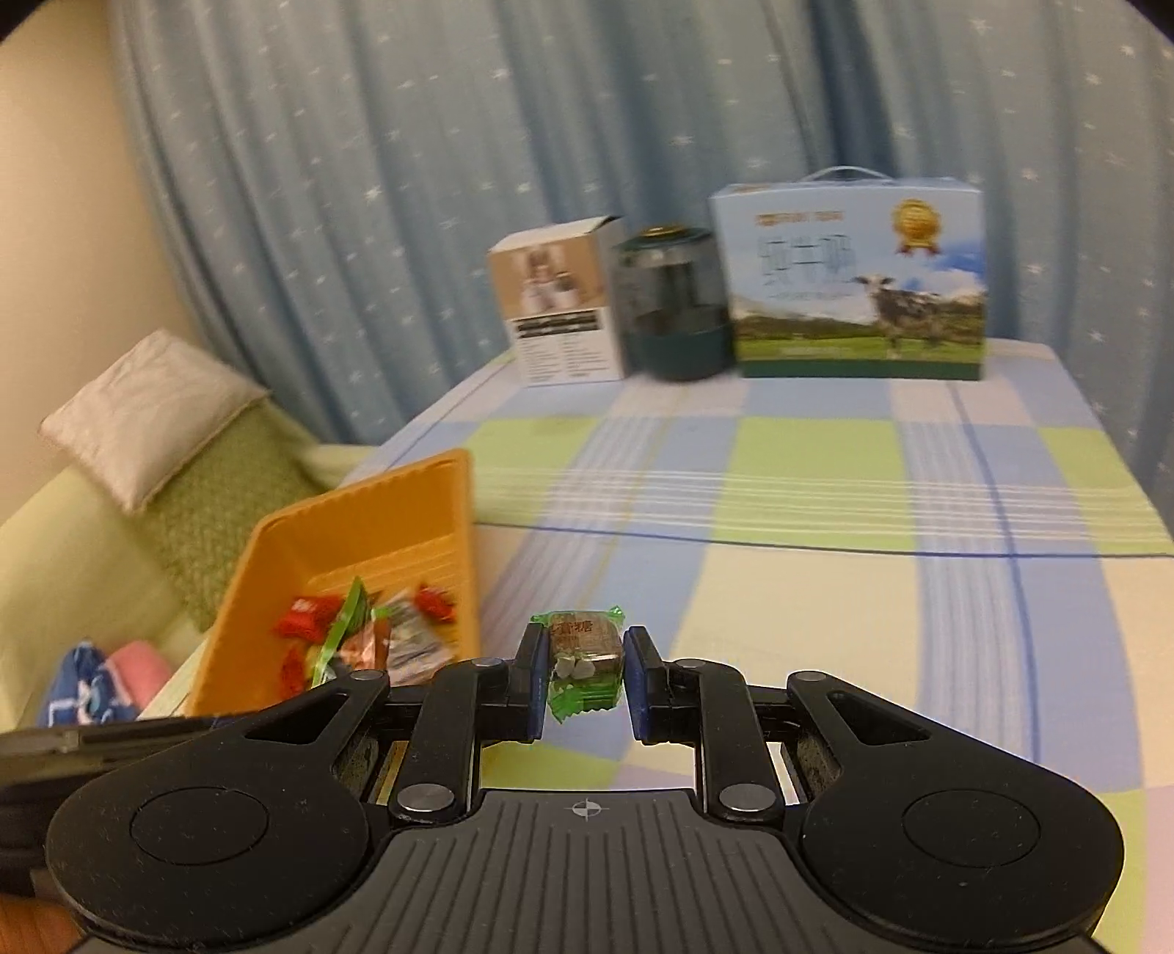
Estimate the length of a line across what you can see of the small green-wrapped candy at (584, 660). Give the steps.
Real size: about 2.7 cm
Edges: (575, 611), (595, 710)
Size in pixels = sqrt((595 - 575)^2 + (710 - 611)^2) = 101 px
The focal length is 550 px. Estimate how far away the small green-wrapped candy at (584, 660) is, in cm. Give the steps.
Distance from the camera = focal length * real size / size in pixels = 550 * 2.7 / 101 = 14.7 cm
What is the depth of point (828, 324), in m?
0.502
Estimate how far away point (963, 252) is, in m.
0.393
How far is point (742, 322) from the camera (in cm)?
53.9
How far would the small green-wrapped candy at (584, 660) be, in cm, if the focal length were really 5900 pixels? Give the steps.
Distance from the camera = focal length * real size / size in pixels = 5900 * 2.7 / 101 = 157.7 cm
